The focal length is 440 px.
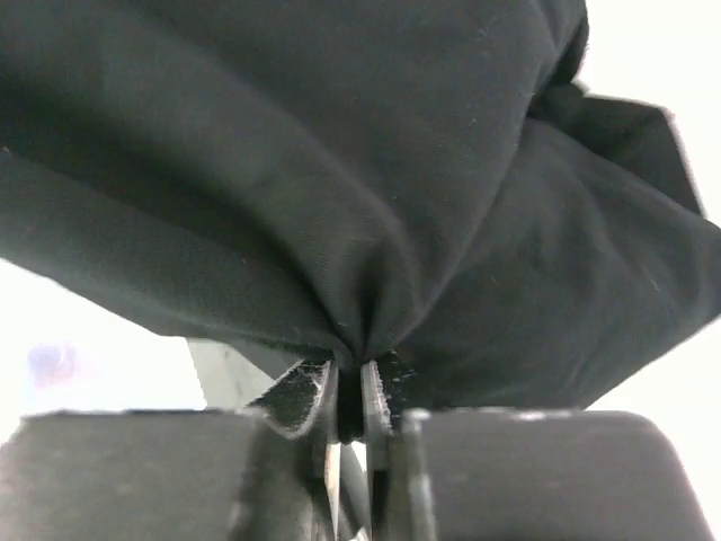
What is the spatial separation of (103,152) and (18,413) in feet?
2.096

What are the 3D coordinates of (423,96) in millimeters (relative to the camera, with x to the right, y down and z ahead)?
(23, -61, 153)

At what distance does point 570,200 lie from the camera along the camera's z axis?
225 millimetres

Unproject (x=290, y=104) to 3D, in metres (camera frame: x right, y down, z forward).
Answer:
(-0.021, -0.052, 0.138)

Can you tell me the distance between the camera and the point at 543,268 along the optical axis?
207 mm

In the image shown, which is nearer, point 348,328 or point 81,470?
point 81,470

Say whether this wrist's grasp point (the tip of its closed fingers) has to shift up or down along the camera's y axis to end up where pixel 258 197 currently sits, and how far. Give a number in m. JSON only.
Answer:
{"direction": "up", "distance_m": 0.042}

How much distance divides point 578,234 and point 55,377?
61.8 cm

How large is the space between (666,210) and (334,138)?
20.4 cm

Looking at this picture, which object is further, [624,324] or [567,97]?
[567,97]

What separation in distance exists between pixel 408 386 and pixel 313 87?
100 millimetres

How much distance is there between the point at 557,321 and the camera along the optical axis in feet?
0.663

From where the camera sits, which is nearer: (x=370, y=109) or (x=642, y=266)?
(x=370, y=109)

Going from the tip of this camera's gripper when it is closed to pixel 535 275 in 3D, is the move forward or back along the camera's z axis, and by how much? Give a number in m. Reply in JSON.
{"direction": "forward", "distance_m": 0.055}

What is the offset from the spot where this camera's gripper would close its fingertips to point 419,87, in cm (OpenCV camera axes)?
(2.3, -8.5, 0.4)

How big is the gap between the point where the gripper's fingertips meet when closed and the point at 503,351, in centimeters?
7.8

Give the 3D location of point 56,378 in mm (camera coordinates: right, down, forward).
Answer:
(-384, 136, 555)

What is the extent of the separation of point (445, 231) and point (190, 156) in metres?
0.084

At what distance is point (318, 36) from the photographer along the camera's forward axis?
140 mm

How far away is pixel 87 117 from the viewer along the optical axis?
0.412 ft

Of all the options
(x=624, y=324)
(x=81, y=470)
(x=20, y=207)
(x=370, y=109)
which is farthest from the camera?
(x=624, y=324)

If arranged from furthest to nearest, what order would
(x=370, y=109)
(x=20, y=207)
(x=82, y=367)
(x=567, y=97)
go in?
(x=82, y=367) → (x=567, y=97) → (x=370, y=109) → (x=20, y=207)

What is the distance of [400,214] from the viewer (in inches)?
5.58

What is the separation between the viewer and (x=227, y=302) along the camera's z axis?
0.119 m

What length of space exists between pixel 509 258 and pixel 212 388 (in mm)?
348

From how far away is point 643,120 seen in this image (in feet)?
0.875

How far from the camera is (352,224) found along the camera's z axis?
0.406 ft
